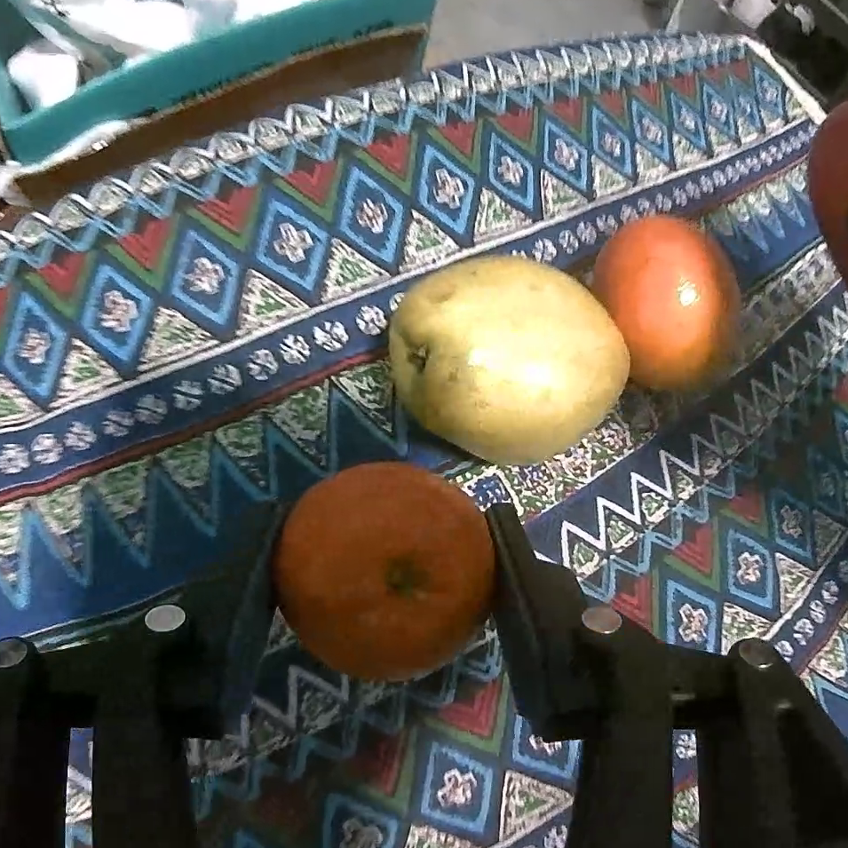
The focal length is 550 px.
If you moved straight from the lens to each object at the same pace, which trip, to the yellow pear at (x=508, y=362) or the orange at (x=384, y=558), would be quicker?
the orange
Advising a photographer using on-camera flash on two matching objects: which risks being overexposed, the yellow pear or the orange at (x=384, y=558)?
the orange
